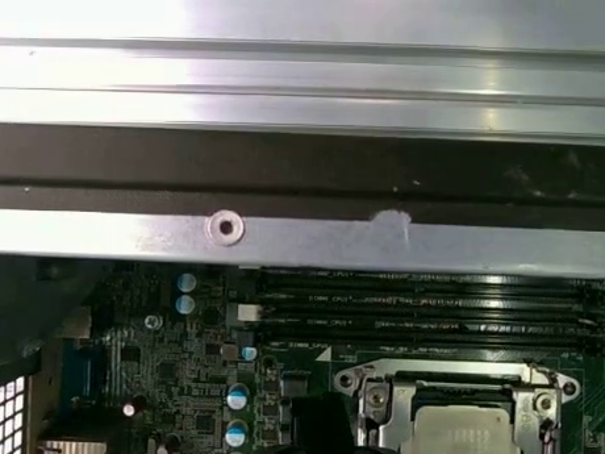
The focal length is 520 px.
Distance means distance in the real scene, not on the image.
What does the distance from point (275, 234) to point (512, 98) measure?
22.1 centimetres

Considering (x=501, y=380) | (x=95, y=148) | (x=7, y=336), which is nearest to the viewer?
(x=95, y=148)

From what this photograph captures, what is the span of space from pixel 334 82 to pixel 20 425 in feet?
0.638

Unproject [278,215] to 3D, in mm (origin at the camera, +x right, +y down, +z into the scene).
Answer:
(-3, -2, 72)

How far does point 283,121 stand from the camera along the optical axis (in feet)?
0.826

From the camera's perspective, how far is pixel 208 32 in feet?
0.816

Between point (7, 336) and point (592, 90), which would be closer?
point (7, 336)

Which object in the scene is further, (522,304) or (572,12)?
(572,12)

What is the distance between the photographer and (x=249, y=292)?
20.5cm

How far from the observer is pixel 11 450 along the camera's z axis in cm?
17.4

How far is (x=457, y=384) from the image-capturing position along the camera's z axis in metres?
0.216

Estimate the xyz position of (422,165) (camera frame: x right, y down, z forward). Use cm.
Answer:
(1.6, -0.9, 7.2)

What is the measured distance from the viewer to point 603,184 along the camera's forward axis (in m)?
0.073

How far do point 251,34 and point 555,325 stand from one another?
7.43 inches

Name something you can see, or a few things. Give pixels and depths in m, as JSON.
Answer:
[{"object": "cpu cover", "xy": [376, 402], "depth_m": 0.215}]

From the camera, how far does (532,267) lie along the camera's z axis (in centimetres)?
7.3

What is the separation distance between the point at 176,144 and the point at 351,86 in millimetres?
195

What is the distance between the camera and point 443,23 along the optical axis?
253 millimetres
